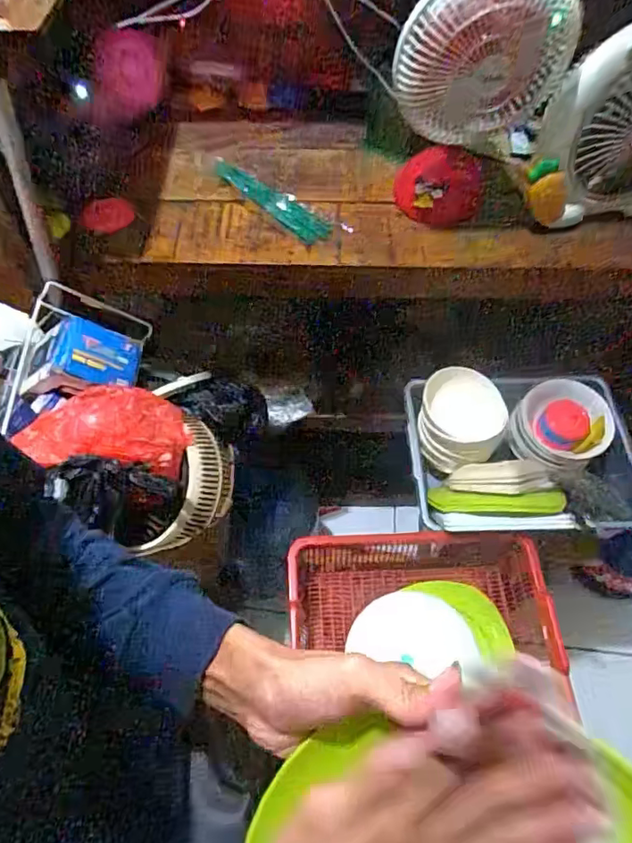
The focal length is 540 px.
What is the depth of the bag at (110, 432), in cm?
77.4
